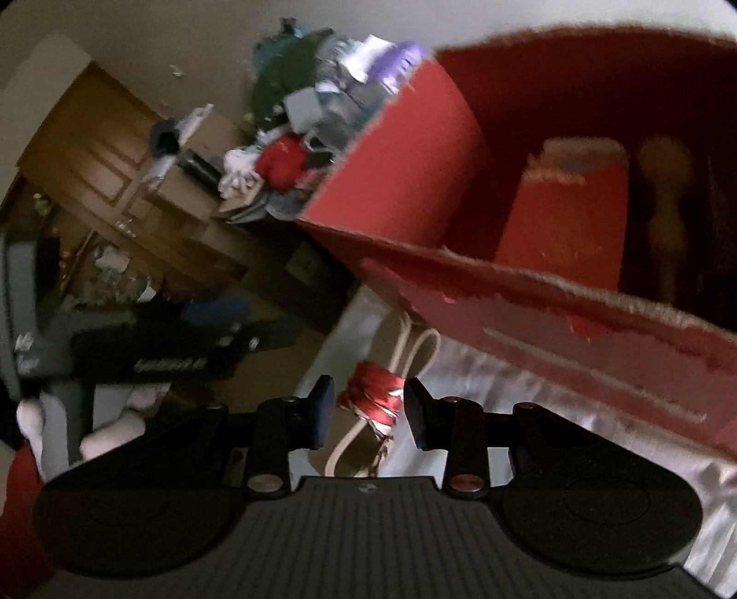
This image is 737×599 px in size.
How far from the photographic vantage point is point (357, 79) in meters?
0.534

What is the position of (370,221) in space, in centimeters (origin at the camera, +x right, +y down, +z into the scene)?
(0.0, -5.3, 23.3)

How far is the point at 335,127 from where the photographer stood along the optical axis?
20.40 inches

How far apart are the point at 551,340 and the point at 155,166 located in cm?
127.0

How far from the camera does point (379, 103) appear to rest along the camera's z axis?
533 mm

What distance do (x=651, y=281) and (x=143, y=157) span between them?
108.11 inches

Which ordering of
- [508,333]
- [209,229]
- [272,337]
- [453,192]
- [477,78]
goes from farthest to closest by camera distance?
[209,229]
[453,192]
[477,78]
[272,337]
[508,333]

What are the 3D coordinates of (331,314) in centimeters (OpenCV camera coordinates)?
(-16.6, 7.1, 150.5)

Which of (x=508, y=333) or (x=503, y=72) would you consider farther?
(x=503, y=72)

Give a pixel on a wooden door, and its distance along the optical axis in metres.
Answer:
[92, 152], 1.660 metres

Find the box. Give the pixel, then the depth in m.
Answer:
(415, 184), 0.251 m

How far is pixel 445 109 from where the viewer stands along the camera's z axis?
0.250 m

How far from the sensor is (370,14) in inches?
23.08

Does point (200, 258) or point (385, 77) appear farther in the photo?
point (200, 258)

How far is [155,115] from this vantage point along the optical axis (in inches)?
74.79

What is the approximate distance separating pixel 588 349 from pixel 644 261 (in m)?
0.111

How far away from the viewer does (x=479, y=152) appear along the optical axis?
0.294 meters

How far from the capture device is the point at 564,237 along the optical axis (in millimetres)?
184

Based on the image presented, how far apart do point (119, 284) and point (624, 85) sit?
274.3cm
